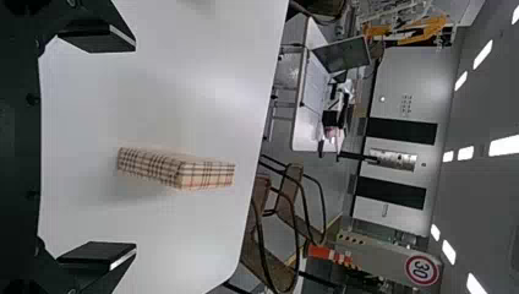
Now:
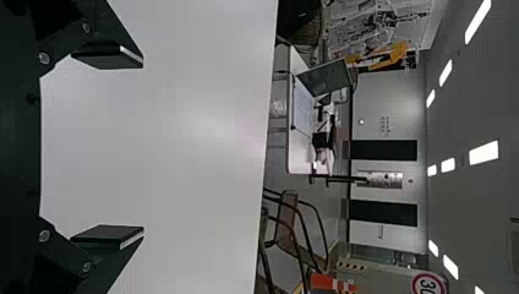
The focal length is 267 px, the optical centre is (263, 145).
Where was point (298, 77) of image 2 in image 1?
[313, 52]
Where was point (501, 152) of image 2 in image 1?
out of view
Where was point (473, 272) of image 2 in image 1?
[471, 260]
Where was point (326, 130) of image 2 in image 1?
[337, 109]
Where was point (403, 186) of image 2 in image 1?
[415, 169]
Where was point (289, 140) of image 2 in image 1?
[296, 116]
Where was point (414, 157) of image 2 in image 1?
[432, 141]
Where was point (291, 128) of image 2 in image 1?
[300, 104]
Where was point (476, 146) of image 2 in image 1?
[499, 137]
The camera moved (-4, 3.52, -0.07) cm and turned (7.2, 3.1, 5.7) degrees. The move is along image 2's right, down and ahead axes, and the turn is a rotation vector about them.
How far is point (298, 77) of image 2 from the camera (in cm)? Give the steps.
Match in image 1: (313, 52)
Lens distortion: small
Without the rotation = (313, 52) rotated by (-7.2, -3.1, -5.7) degrees = (289, 85)
Disparity in x = 289 - 298 = -9 px, too small to triangulate
Depth by eye ≈ 125.9 cm
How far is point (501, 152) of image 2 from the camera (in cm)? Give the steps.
Match in image 1: out of view, so can't triangulate
Depth by eye ≈ 381.8 cm
